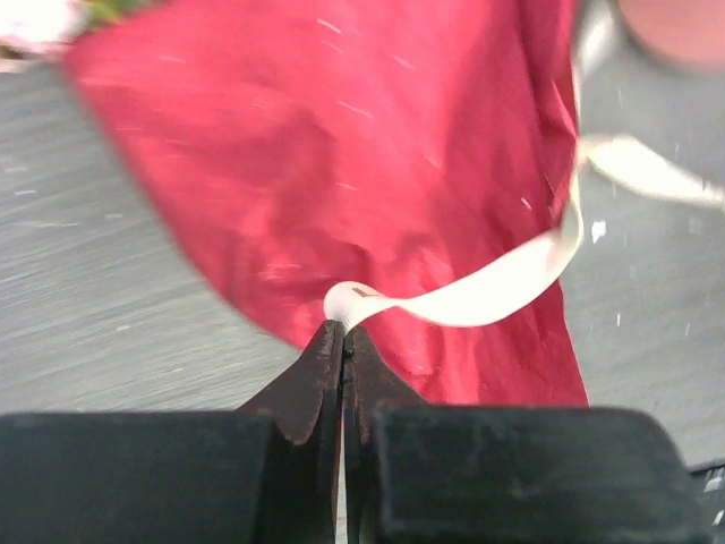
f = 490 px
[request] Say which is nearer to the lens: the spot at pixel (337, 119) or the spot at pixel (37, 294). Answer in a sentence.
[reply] Comparing the spot at pixel (337, 119) with the spot at pixel (37, 294), the nearer to the camera is the spot at pixel (337, 119).
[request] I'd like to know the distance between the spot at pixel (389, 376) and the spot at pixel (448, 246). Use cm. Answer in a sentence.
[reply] The real-world distance between the spot at pixel (389, 376) and the spot at pixel (448, 246) is approximately 19 cm.
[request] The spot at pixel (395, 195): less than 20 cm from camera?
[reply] no
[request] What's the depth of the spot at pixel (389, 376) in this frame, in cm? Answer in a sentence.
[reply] The camera is separated from the spot at pixel (389, 376) by 10 cm.
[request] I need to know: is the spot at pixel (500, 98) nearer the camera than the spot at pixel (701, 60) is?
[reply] yes
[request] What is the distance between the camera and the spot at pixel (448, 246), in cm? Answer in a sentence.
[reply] The distance between the lens and the spot at pixel (448, 246) is 28 cm.
